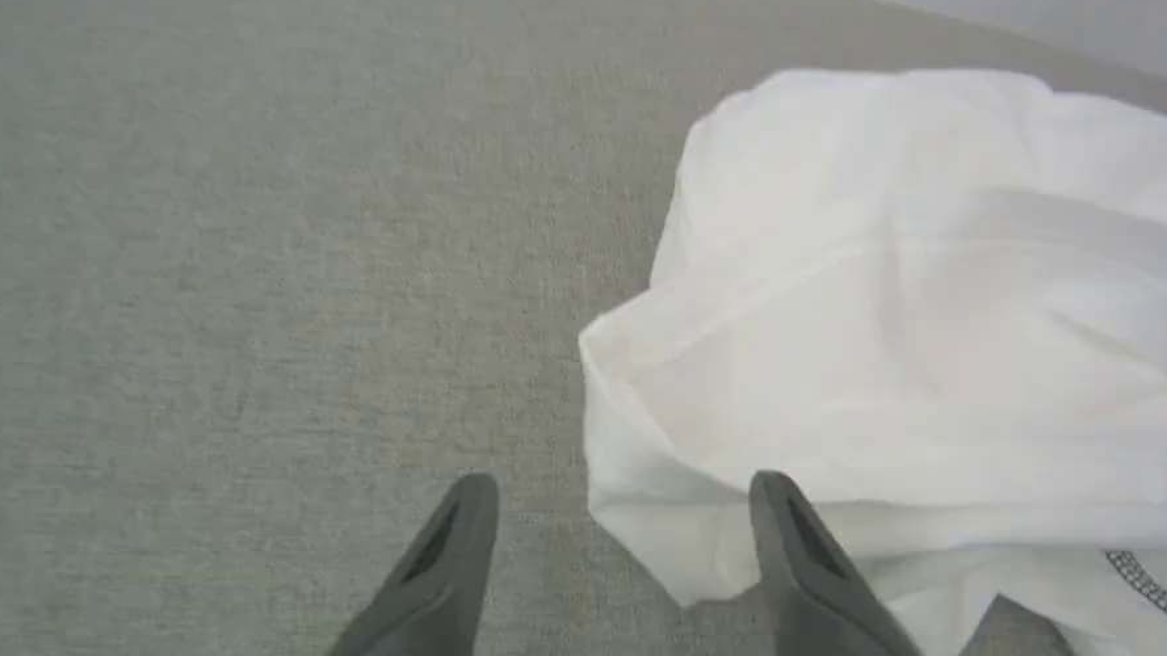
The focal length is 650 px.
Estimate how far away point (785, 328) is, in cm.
14.6
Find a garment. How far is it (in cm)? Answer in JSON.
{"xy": [1070, 324], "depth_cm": 16.6}
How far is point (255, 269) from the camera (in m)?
0.18
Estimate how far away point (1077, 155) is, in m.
0.17
